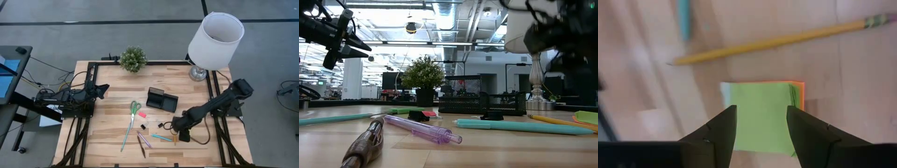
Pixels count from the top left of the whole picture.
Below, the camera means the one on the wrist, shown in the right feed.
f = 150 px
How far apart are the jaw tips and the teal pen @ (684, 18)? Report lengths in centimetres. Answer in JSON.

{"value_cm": 10.4}

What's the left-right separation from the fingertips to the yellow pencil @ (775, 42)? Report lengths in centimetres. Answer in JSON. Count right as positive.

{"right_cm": 1.2}

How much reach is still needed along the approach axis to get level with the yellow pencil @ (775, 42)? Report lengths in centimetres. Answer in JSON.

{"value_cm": 3.1}

